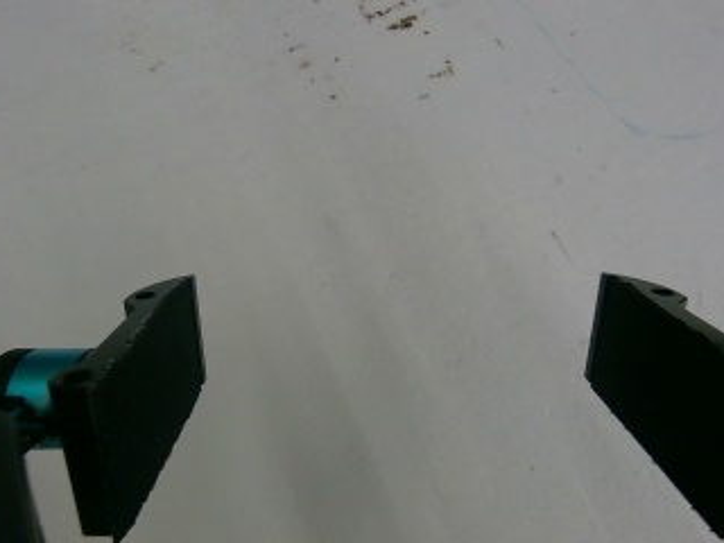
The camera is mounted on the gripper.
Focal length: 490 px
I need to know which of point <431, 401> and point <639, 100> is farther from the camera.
point <639, 100>

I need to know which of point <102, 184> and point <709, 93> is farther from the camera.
point <709, 93>

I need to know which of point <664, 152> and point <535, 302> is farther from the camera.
point <664, 152>

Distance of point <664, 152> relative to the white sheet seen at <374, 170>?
13.3 cm

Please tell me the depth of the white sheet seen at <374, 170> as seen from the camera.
21.1 cm

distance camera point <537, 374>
18.8 cm

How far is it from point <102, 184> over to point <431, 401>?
15.7 cm

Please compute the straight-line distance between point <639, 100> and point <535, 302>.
11.8 cm

